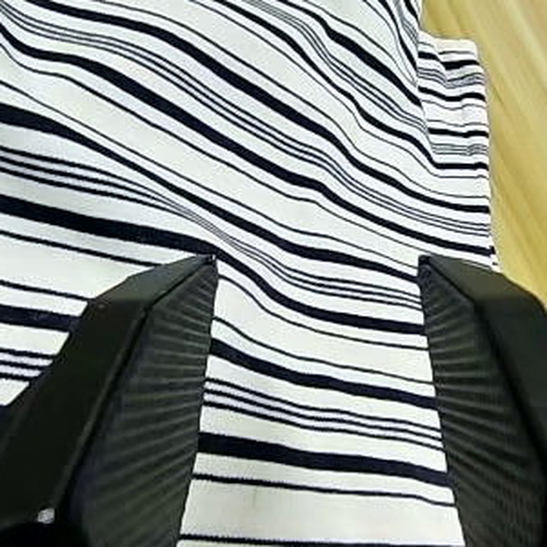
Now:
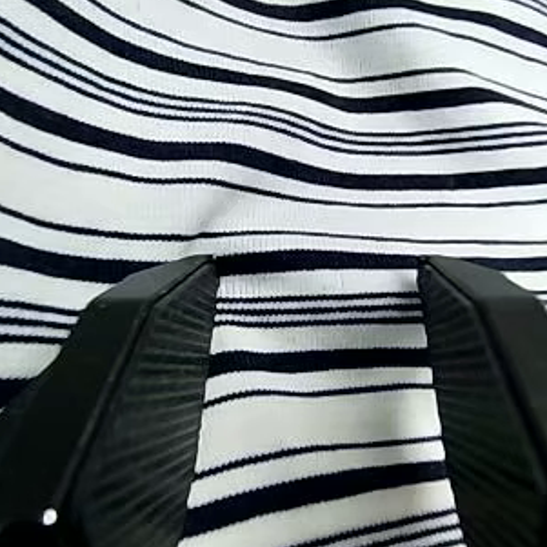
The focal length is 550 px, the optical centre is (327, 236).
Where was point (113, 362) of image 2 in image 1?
on the gripper
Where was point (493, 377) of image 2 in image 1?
on the gripper
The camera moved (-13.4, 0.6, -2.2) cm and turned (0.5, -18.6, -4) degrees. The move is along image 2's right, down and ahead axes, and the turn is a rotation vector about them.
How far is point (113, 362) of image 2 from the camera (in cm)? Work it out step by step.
Match in image 1: it moves with the camera, so can't triangulate
Depth by eye ≈ 6.4 cm
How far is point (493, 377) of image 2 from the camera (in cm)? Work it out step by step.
Match in image 1: it moves with the camera, so can't triangulate
Depth by eye ≈ 6.4 cm
